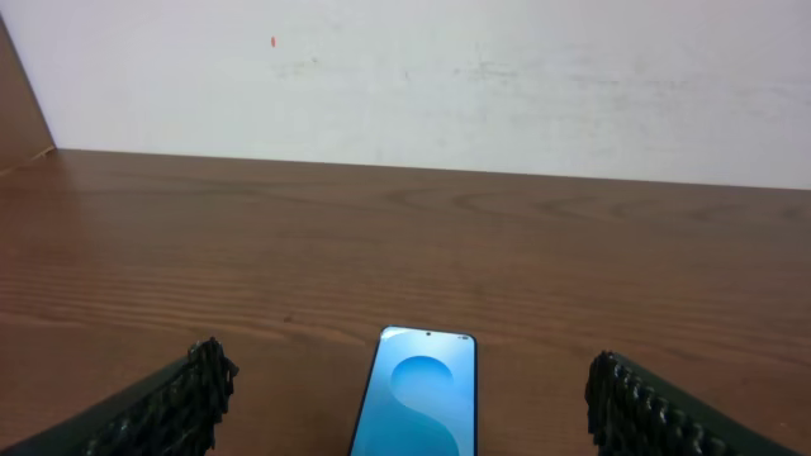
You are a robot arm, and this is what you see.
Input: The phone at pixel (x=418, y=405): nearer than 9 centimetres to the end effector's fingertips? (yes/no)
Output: No
